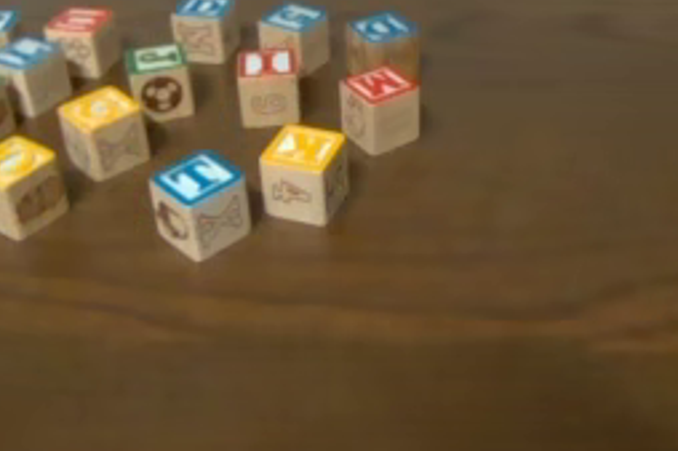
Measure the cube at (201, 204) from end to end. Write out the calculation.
Real span ≈ 3.9 cm
Edges: (181, 163), (223, 247)
Span in the image = √((223 - 181)² + (247 - 163)²) = 94 px
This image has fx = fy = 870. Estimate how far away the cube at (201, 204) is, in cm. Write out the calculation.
Depth = focal length · real span / span in the image = 870 · 3.9 / 94 = 36.1 cm
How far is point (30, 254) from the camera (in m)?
0.369
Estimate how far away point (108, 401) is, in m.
0.302
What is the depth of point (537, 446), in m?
0.281
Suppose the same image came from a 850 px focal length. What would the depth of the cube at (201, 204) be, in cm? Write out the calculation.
Depth = focal length · real span / span in the image = 850 · 3.9 / 94 = 35.3 cm
